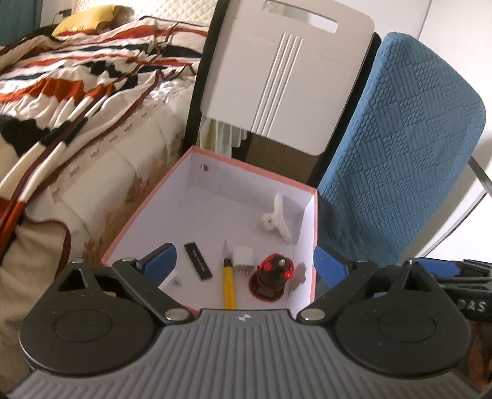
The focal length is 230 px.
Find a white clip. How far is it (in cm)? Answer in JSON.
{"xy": [275, 219], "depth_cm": 51.2}
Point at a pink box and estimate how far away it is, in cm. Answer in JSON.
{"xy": [148, 212], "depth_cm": 37.3}
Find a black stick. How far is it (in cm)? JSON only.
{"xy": [198, 261], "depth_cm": 42.1}
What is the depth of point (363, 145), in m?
0.423
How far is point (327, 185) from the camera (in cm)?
48.4
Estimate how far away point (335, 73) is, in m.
0.396
